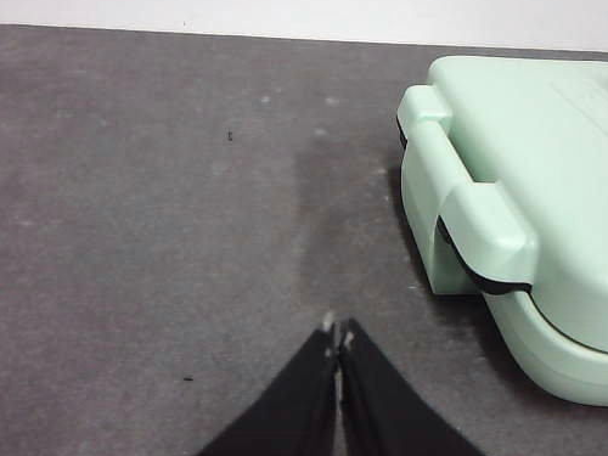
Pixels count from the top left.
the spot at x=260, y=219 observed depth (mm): 361
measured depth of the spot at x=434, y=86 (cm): 35.4
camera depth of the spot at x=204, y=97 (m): 0.517
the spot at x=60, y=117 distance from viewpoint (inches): 18.4
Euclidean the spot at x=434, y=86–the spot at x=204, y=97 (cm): 24.3
